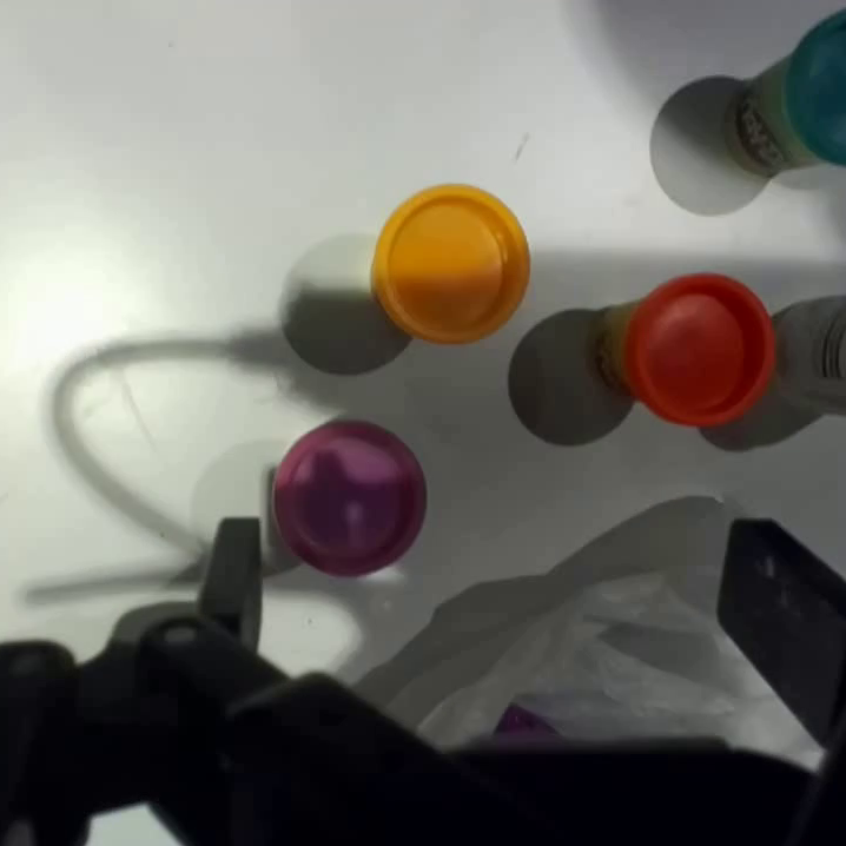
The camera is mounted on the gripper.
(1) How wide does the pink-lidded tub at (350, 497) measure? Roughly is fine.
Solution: 5cm
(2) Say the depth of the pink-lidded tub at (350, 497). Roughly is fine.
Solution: 28cm
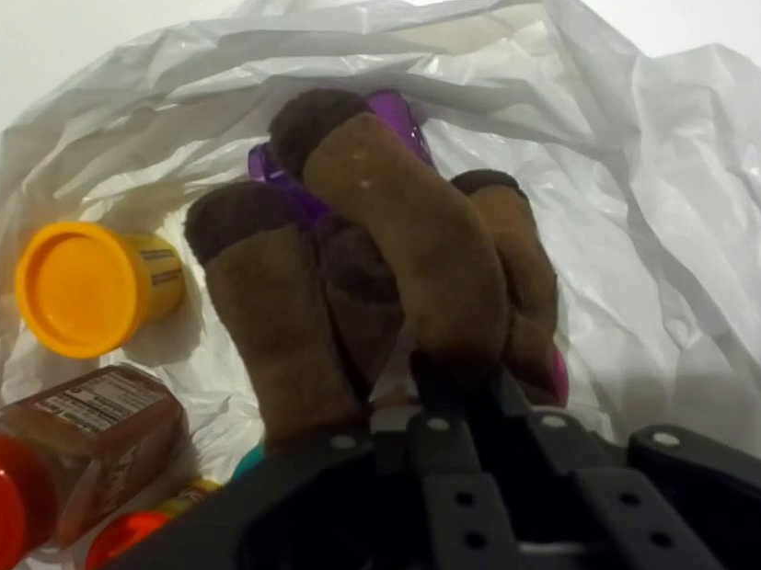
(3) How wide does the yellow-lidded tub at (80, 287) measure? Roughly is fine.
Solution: 6cm
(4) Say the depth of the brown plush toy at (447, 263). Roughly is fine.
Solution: 14cm
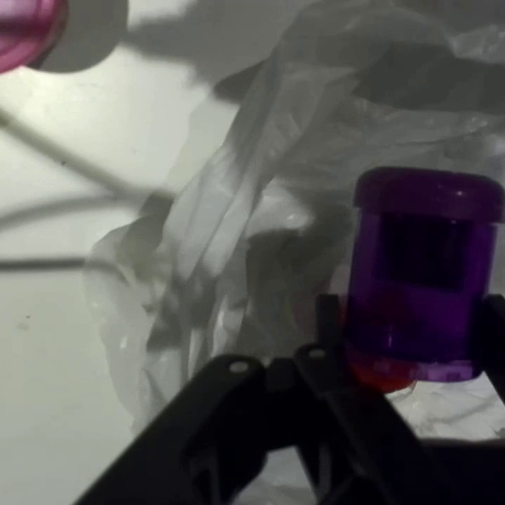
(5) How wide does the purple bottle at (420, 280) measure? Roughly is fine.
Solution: 4cm
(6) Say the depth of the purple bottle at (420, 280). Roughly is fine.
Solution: 14cm
